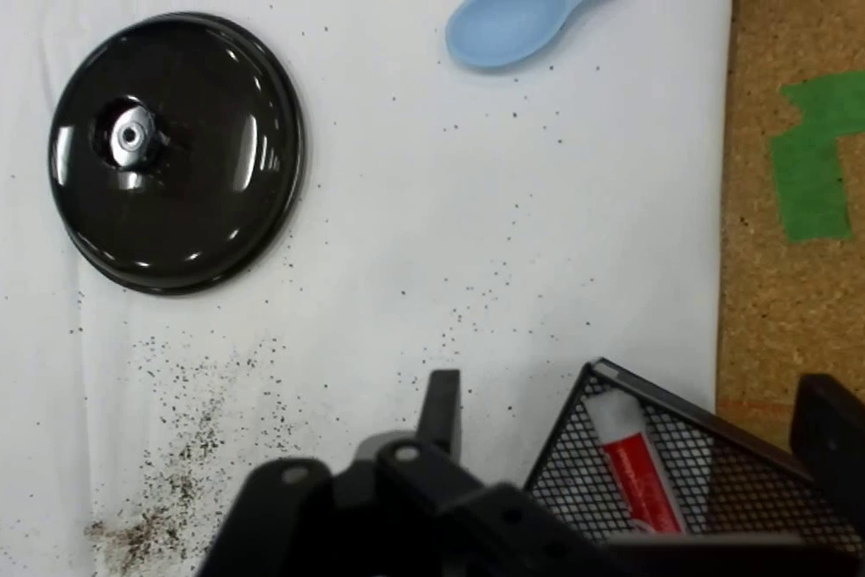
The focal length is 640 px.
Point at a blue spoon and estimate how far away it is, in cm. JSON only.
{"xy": [504, 31], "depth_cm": 25.0}
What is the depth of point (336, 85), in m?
0.269
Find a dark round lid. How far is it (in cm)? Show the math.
Location: (175, 154)
Edges: (53, 196), (300, 110)
Span in pixels = sqrt((300 - 53)^2 + (196 - 110)^2) = 262 px
Real span: about 11.8 cm
Distance = focal length * real span / span in pixels = 640 * 11.8 / 262 = 28.8 cm
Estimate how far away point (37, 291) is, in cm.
29.3
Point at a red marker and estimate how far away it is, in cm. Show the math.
Location: (643, 480)
Edges: (613, 472), (656, 455)
Span in pixels = sqrt((656 - 613)^2 + (472 - 455)^2) = 46 px
Real span: about 1.6 cm
Distance = focal length * real span / span in pixels = 640 * 1.6 / 46 = 22.3 cm
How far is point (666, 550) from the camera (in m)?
0.094
